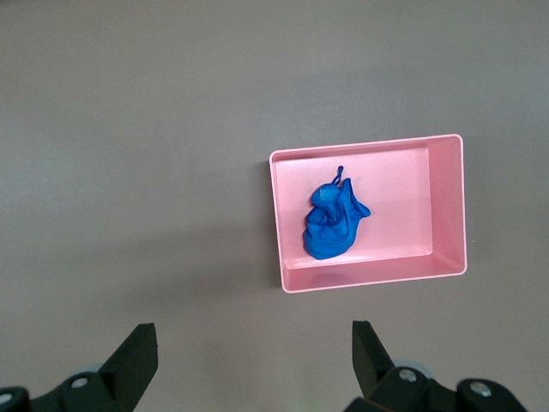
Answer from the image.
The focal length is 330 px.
| pixel <304, 314> camera range | 67.0 cm |
| the pink tub at <369, 281> / the blue wad at <333, 221> distance | 12.6 cm |
| the pink tub at <369, 281> distance to camera | 58.2 cm |
| pixel <73, 249> / pixel <94, 64> distance | 35.3 cm |
| the blue wad at <333, 221> observed depth | 62.6 cm |
| pixel <73, 249> depth estimate | 64.6 cm |
| pixel <383, 383>/pixel <533, 20> closer to camera | Pixel <383, 383> |
| pixel <304, 314> distance from pixel <23, 218> | 58.2 cm |
